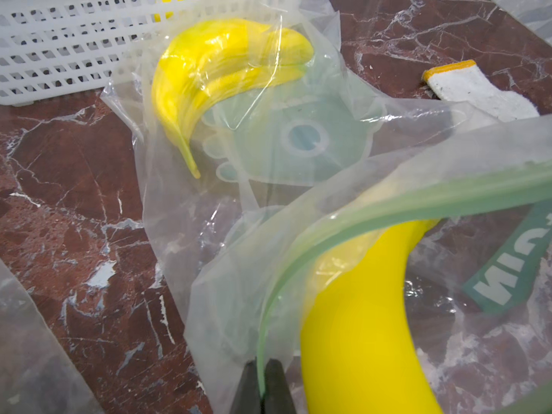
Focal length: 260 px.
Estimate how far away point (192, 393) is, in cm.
15.9
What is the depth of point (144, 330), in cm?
17.1
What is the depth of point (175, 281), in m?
0.184
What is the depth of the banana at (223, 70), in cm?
21.8
